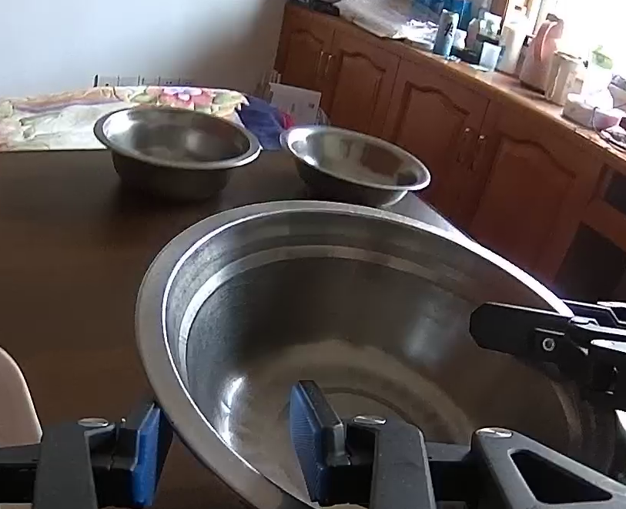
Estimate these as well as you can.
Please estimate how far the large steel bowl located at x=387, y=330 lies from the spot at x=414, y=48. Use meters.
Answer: 1.68 m.
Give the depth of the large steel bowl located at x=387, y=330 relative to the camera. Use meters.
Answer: 0.24 m.
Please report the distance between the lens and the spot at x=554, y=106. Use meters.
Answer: 1.45 m.
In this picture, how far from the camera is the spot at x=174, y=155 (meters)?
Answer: 0.48 m.
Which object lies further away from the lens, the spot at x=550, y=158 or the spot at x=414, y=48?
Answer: The spot at x=414, y=48.
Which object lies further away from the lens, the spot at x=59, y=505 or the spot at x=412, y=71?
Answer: The spot at x=412, y=71.
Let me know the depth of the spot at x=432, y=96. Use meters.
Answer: 1.67 m.
